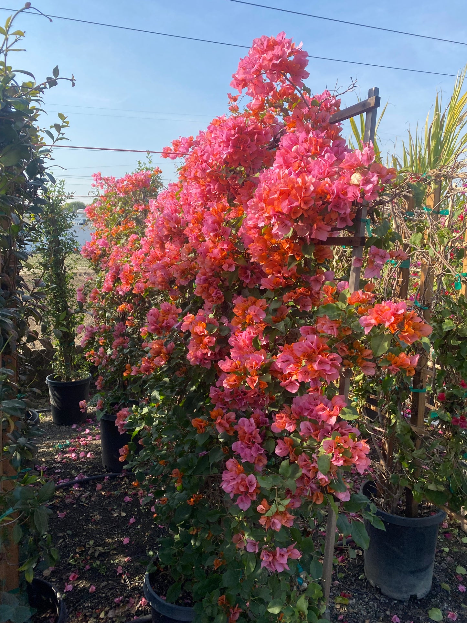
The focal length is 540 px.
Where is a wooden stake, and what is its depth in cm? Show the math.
Position in the image: (344, 378)
Opposite edges: (325, 614), (373, 86)
Size in pixels = √((373 - 325)² + (614 - 86)²) = 530 px
Real size ≈ 177.3 cm
Depth = focal length · real size / size in pixels = 540 · 177.3 / 530 = 180.6 cm
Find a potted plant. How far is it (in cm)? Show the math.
Position in the image: (112, 304)
Opposite edges: (107, 468), (127, 174)
Size in pixels = √((127 - 107)² + (468 - 174)²) = 295 px
Real size ≈ 178.9 cm
Depth = focal length · real size / size in pixels = 540 · 178.9 / 295 = 327.5 cm
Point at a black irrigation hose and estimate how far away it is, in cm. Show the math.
Position in the image: (94, 477)
Opposite edges: (55, 485), (132, 473)
Size in pixels = √((132 - 55)² + (485 - 473)²) = 78 px
Real size ≈ 46.1 cm
Depth = focal length · real size / size in pixels = 540 · 46.1 / 78 = 319.2 cm
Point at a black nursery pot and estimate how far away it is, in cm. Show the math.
Position in the image: (401, 552)
Opposite edges: (372, 482), (406, 599)
Size in pixels = √((406 - 372)² + (599 - 482)²) = 122 px
Real size ≈ 53.6 cm
Depth = focal length · real size / size in pixels = 540 · 53.6 / 122 = 237.2 cm
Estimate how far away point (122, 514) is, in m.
2.824
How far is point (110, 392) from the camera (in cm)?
321.1
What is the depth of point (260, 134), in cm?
186.6
